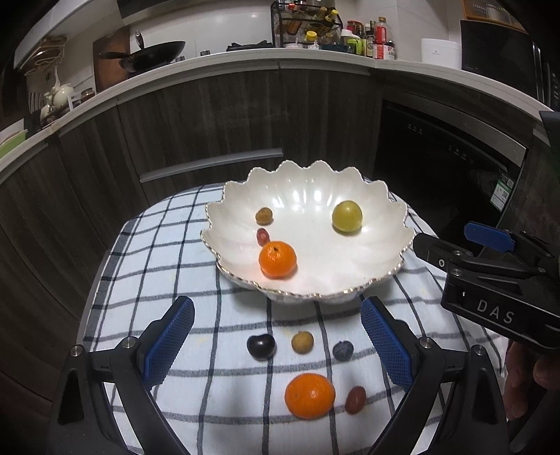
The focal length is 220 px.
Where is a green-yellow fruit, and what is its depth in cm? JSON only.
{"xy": [347, 216], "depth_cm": 30.2}
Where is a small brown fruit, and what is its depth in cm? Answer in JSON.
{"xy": [263, 215], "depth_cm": 33.8}
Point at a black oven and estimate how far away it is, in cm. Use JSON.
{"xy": [447, 157], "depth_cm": 43.4}
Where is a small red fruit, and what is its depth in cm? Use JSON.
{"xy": [263, 236], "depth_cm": 30.8}
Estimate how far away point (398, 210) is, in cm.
27.5
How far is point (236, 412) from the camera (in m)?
0.154
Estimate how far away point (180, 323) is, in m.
0.090
